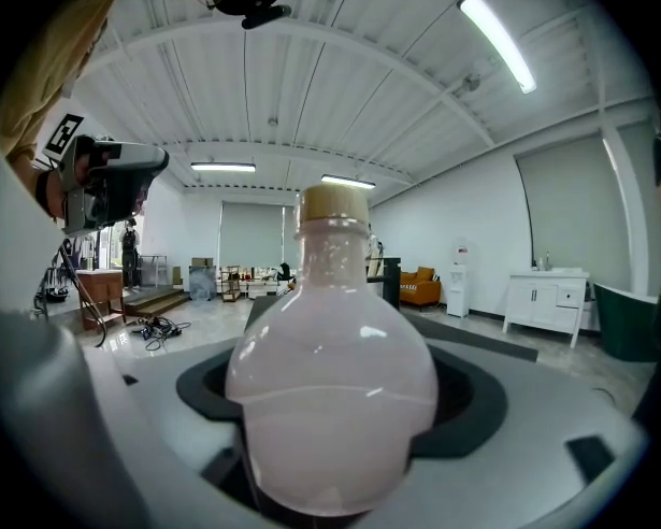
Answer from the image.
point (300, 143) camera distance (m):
2.16
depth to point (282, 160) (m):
2.63
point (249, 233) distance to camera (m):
3.98
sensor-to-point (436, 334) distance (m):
0.32
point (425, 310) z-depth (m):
2.60
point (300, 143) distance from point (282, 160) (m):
0.64
